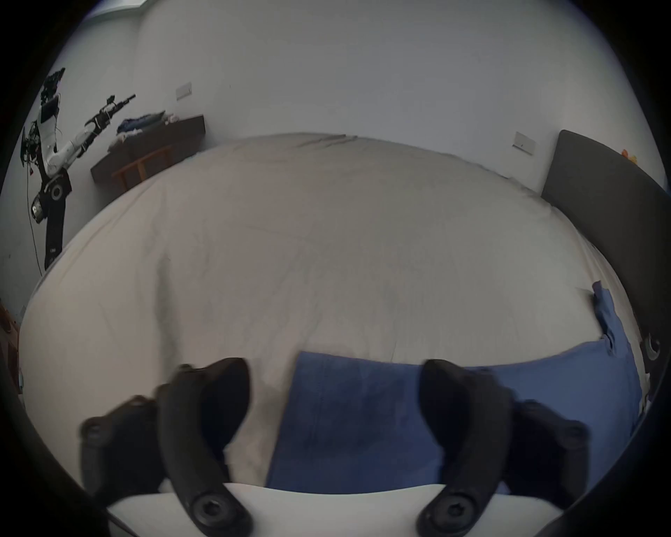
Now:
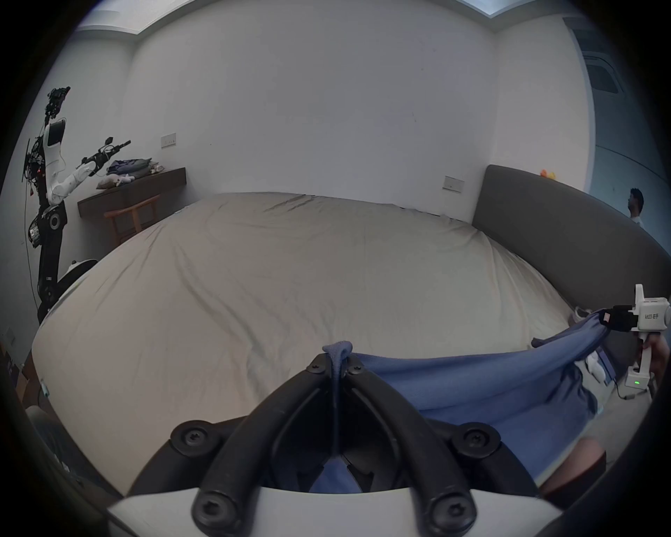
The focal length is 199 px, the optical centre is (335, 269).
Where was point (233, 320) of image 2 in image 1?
[163, 323]
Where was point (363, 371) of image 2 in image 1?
on the gripper
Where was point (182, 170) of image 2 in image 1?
[200, 118]
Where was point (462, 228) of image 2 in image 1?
[536, 198]
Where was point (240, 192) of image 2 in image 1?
[264, 136]
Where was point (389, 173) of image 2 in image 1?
[450, 117]
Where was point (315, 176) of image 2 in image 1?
[357, 114]
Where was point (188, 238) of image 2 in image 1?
[179, 183]
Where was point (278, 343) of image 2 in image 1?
hidden
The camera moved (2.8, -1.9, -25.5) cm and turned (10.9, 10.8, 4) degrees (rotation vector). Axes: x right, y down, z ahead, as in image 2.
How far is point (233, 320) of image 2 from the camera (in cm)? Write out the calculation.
Match in image 1: (163, 323)
Lens distortion: too large to triangulate
Depth by eye ≈ 34.1 cm
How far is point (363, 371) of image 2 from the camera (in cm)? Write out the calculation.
Match in image 1: it moves with the camera, so can't triangulate
Depth by eye ≈ 8.6 cm
